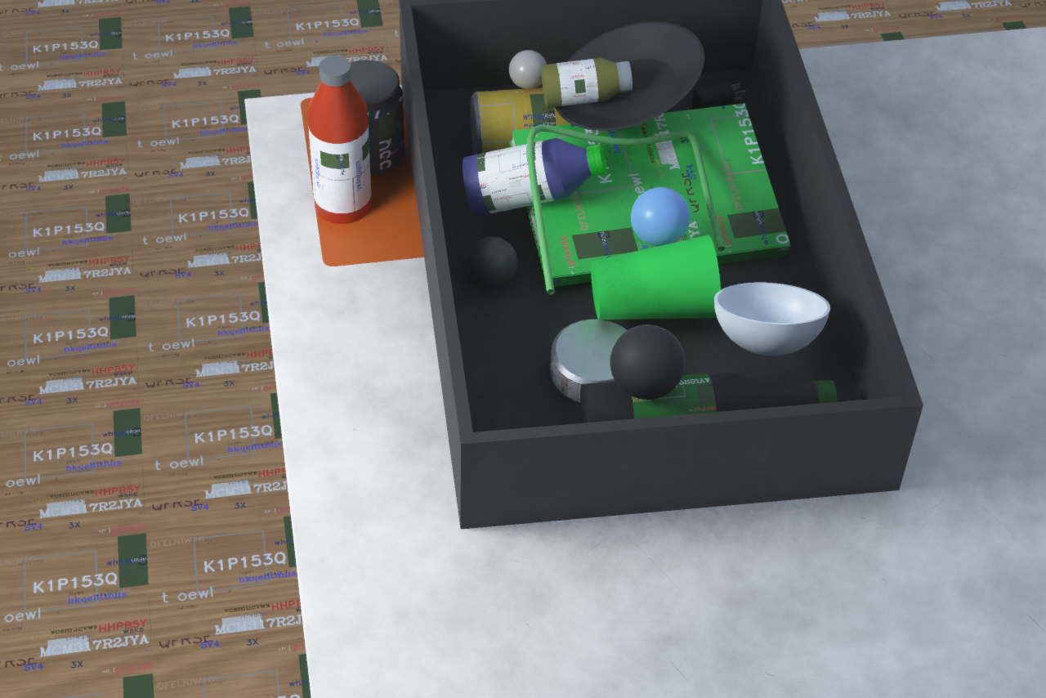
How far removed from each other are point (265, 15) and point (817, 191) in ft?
6.023

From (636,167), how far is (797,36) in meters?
1.665

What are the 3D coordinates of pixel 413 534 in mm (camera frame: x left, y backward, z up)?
(97, -1688, -163)

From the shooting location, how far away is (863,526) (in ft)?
5.598

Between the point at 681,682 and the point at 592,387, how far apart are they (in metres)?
0.285

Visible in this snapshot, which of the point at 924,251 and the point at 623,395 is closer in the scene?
the point at 623,395

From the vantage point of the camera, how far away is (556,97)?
75.54 inches

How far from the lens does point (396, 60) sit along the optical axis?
3421mm

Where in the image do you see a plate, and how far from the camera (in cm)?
(653, 70), 196.2 cm

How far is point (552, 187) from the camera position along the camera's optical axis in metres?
1.854

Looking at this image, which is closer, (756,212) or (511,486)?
(511,486)

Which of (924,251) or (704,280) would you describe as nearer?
(704,280)

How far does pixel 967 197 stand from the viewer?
1995 millimetres

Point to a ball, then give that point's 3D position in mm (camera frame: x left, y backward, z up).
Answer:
(647,362), at (-109, -1669, -12)

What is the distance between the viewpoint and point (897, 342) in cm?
169.3

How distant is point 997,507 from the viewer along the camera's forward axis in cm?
172.4

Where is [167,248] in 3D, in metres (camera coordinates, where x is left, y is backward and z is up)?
(0.574, -3.094, 0.163)

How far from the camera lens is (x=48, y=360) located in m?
2.927

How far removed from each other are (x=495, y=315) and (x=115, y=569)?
1.034m
